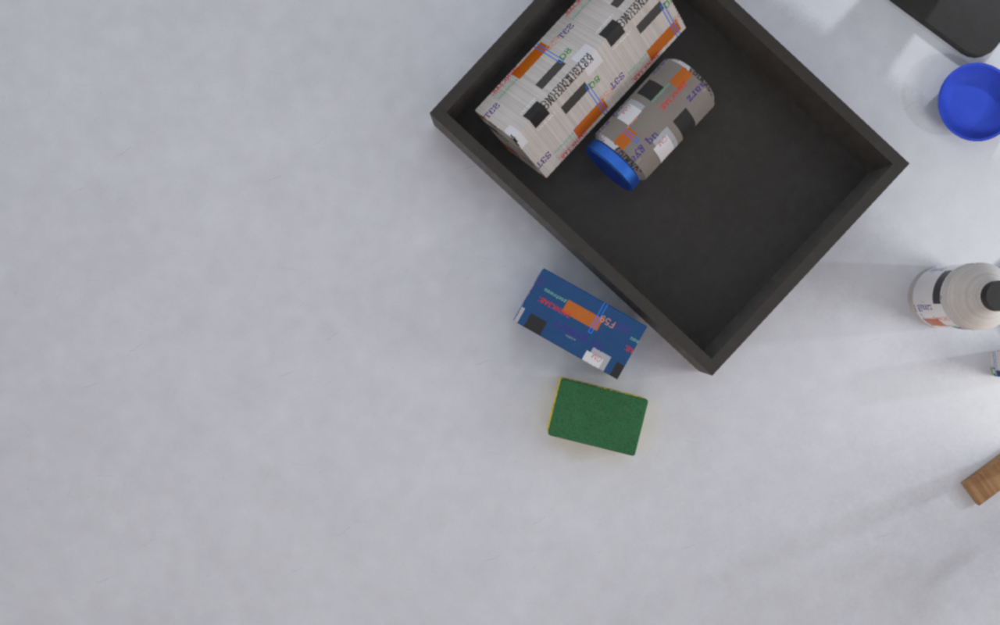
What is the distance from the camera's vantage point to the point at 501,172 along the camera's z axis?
43.58 inches

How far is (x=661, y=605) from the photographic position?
1.185 meters

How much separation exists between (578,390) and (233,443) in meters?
0.386

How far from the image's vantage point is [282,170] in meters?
1.182

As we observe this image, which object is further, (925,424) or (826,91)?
(925,424)

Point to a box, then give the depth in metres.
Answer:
(577, 76), 1.080 metres

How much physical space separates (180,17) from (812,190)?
0.723 metres

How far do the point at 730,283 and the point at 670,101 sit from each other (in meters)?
0.215

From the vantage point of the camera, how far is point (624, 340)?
1.108 metres

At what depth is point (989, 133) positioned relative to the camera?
1168mm

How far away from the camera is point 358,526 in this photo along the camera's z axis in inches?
46.63

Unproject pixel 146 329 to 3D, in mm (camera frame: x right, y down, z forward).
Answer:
(-391, 19, 1183)

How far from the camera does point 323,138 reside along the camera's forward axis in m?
1.182

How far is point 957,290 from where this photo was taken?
1070 mm

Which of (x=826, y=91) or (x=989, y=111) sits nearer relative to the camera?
(x=826, y=91)

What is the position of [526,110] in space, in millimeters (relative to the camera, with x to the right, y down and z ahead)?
(27, -205, 1084)

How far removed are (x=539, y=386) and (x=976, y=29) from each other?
0.619 m
